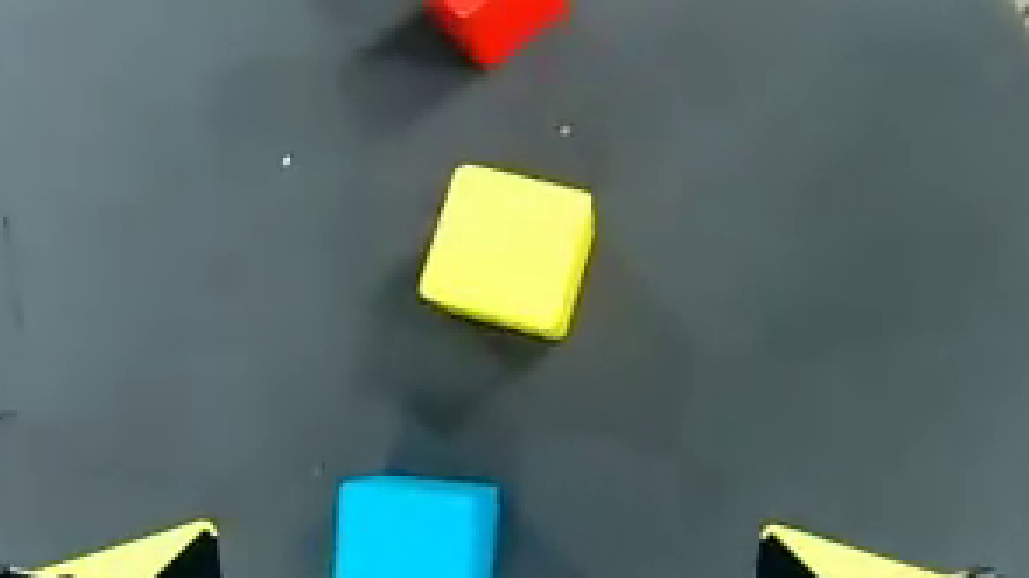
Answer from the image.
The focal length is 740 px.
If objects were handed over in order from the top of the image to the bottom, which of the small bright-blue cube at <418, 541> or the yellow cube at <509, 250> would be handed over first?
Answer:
the yellow cube
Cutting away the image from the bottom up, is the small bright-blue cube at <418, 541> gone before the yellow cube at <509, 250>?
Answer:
yes
